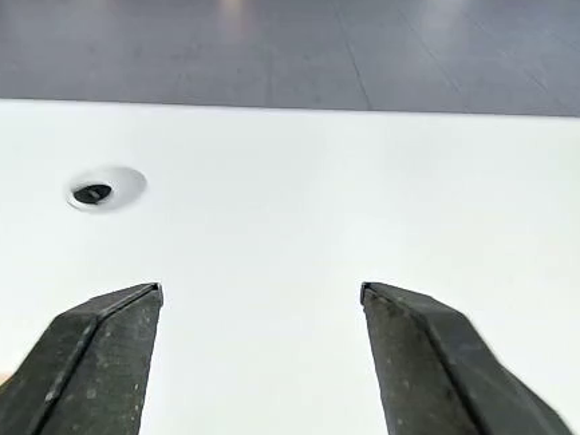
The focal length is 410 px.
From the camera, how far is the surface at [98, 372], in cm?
6.3

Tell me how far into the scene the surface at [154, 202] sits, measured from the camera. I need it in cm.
29.8

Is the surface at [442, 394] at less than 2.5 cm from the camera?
Nope.

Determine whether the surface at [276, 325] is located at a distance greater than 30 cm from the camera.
Nope.

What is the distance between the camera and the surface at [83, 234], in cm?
26.8

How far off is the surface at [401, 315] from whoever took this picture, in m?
0.077

